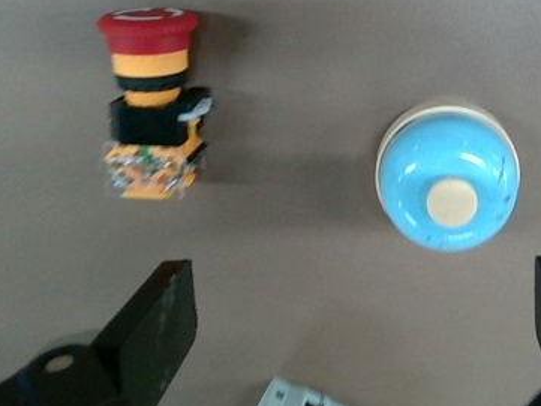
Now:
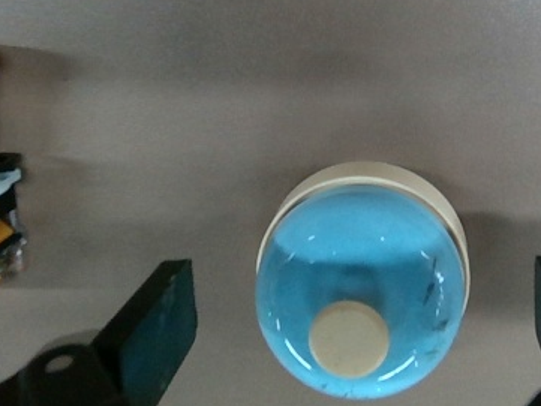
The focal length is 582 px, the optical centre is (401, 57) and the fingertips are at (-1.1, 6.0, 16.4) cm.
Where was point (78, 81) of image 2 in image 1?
[253, 38]
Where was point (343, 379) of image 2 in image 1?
[447, 228]
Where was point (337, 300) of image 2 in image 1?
[443, 178]
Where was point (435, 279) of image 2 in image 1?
[503, 170]
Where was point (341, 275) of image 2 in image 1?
[446, 164]
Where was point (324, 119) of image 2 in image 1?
[423, 69]
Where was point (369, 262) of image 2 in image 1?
[460, 159]
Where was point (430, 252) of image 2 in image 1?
[499, 155]
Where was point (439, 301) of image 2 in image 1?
[506, 184]
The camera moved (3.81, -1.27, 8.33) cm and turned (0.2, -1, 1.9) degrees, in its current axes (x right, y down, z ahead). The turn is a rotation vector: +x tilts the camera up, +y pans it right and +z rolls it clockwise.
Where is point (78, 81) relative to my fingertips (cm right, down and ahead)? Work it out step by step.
Same point in image 1: (253, 38)
Lens distortion: small
With the camera's turn undone = (253, 38) rotated by (-0.2, 1, -1.9) degrees = (263, 45)
Disparity in x = 263 - 78 = 185 px
Pixels from centre = 263 - 401 = -138 px
Depth = (focal length * move right - pixels from centre * move ahead) / disparity = (582 * 3.81 - (-138) * 8.33) / 185 = (2217.42 - (-1149.54)) / 185 = 3366.96 / 185 = 18.2 cm
Right of the camera = (x - centre x) * depth / focal length = (78 - 401) * 18.2 / 582 = -10.1 cm
Down from the camera = (y - centre y) * depth / focal length = (81 - 57) * 18.2 / 582 = 0.8 cm
Offset = (right, down, depth) - fingertips = (-10.1, 0.8, 18.2) - (-1.1, 6.0, 16.4) = (-9.0, -5.2, 1.8) cm
Between the fingers? no
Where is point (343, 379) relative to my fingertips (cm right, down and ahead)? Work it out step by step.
Same point in image 1: (447, 228)
Lens distortion: small
With the camera's turn undone = (447, 228) rotated by (-0.2, 1, -1.9) degrees = (463, 229)
Disparity in y = 229 - 379 = -150 px
Pixels from centre = 229 - 57 = 172 px
Depth = (focal length * move down - pixels from centre * move ahead) / disparity = (582 * (-1.27) - 172 * 8.33) / (-150) = (-739.14 - 1432.76) / (-150) = -2171.9 / (-150) = 14.5 cm
Right of the camera = (x - centre x) * depth / focal length = (343 - 401) * 14.5 / 582 = -1.4 cm
Down from the camera = (y - centre y) * depth / focal length = (379 - 57) * 14.5 / 582 = 8.0 cm
Offset = (right, down, depth) - fingertips = (-1.4, 8.0, 14.5) - (-1.1, 6.0, 16.4) = (-0.3, 2.0, -1.9) cm
Between the fingers? no
